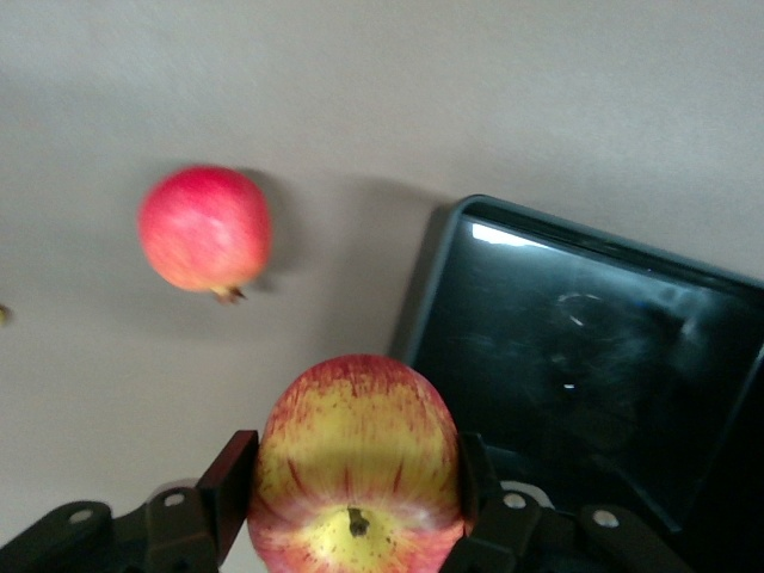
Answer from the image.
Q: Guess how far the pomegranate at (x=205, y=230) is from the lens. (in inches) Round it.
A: 10 inches
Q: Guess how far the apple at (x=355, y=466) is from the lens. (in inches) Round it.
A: 5 inches
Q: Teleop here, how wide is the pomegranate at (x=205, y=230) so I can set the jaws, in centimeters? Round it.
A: 8 centimeters
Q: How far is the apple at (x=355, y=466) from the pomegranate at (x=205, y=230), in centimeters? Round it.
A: 18 centimeters
